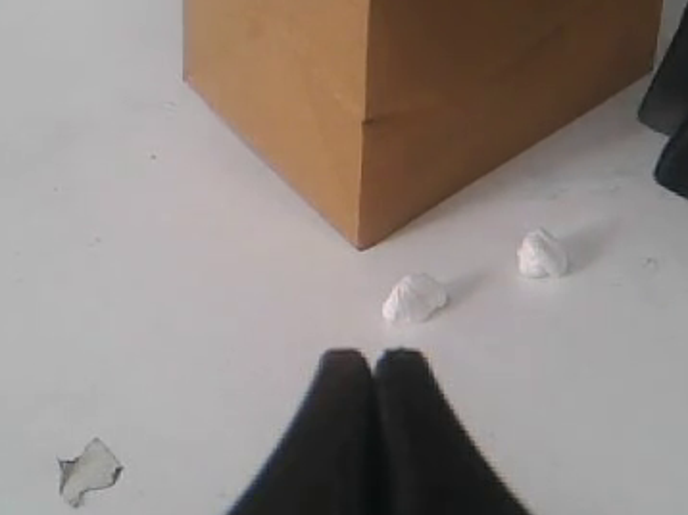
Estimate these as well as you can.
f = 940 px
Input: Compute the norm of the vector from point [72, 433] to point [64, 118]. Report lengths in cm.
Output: That's roughly 23.6 centimetres.
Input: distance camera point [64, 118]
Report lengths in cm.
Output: 52.9 centimetres, roughly.
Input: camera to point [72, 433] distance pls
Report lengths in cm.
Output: It's roughly 34.9 centimetres from the lens.
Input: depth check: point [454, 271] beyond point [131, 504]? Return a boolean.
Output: True
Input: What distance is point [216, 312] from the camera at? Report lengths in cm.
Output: I'd estimate 39.1 centimetres.
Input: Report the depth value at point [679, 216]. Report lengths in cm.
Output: I'd say 40.8 centimetres.
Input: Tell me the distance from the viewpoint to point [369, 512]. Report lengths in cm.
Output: Approximately 8.9 centimetres.
